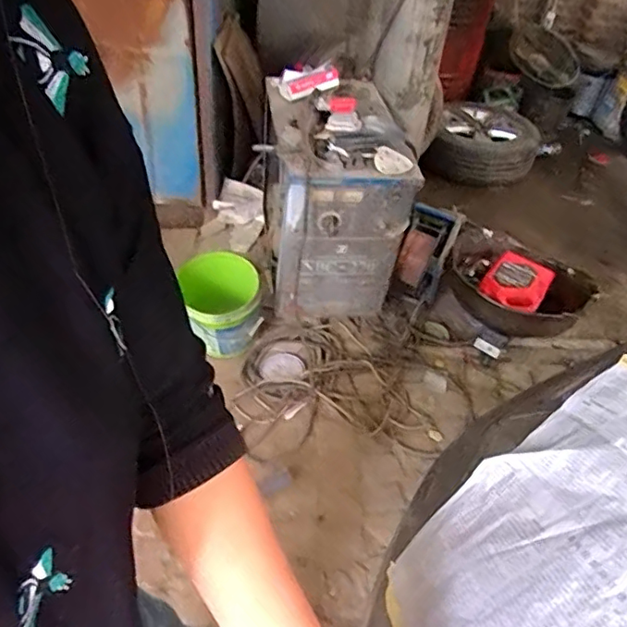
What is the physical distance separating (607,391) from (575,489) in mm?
124

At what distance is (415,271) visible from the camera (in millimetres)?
1894

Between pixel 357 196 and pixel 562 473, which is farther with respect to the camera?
pixel 357 196

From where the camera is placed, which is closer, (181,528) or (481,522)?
(181,528)

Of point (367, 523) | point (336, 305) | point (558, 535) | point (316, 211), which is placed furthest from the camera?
point (336, 305)

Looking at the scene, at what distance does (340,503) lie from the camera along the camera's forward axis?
150.4cm

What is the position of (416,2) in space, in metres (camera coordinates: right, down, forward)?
(0.307, -0.926, 1.664)

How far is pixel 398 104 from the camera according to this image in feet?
6.231

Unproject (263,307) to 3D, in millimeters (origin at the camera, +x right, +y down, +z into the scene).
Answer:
(-172, -21, 1911)

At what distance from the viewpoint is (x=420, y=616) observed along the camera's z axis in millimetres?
526

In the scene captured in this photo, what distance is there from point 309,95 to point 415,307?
788 mm

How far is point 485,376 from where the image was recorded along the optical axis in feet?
5.955

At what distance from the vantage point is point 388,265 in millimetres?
1802

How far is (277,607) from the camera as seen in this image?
0.398 metres

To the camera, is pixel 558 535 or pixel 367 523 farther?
pixel 367 523

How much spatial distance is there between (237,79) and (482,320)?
136.0 cm

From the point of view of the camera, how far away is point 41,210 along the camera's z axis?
0.228 metres

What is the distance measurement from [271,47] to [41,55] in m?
2.593

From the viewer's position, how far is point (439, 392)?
1.768 meters

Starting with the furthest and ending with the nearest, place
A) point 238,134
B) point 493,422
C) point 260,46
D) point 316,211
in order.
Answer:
point 260,46 → point 238,134 → point 316,211 → point 493,422

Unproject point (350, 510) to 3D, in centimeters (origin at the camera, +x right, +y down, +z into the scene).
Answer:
(9.9, 52.2, 147.9)

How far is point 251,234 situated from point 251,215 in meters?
0.081
